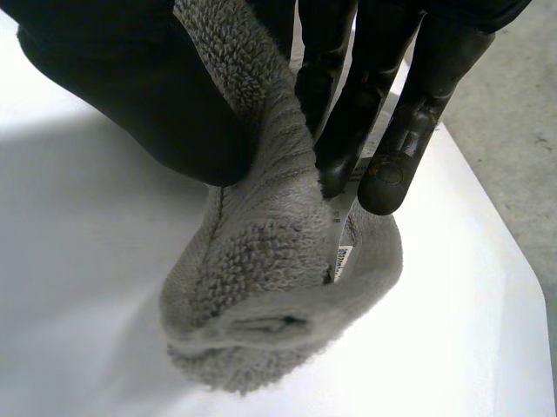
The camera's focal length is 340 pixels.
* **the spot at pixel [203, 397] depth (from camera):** 5 inches
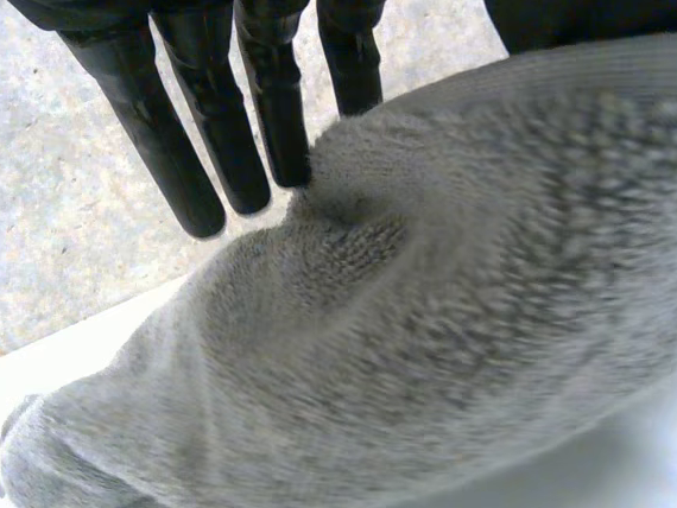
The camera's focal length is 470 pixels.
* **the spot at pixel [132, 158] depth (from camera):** 26 inches
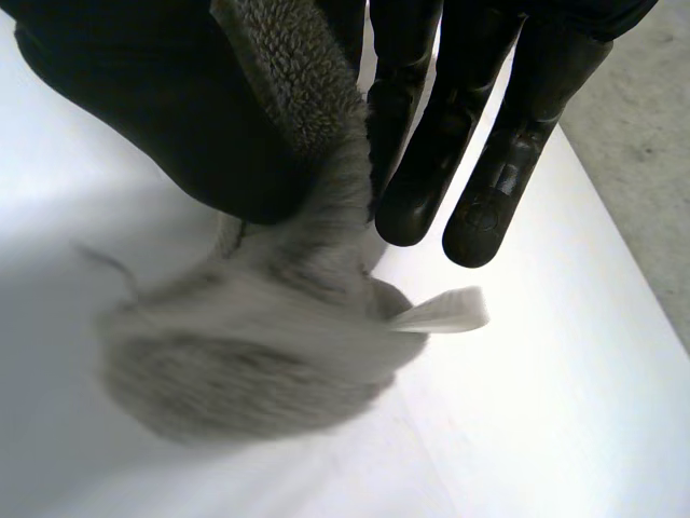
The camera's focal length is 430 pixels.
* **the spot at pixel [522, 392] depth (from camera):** 11 inches
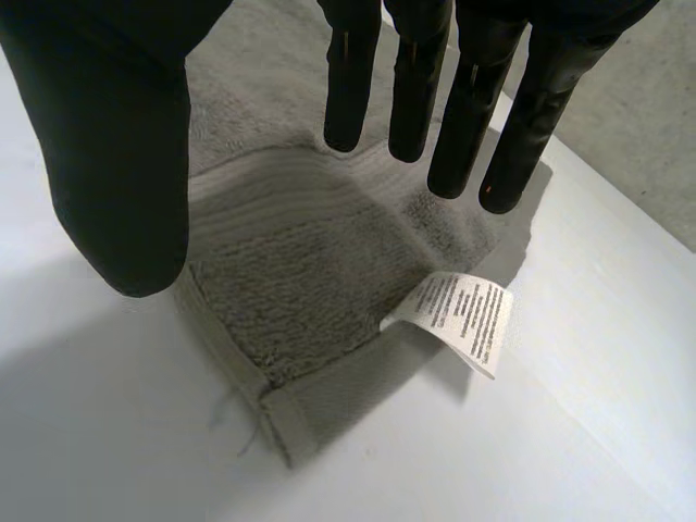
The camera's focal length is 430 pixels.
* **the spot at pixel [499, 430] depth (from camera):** 6 inches
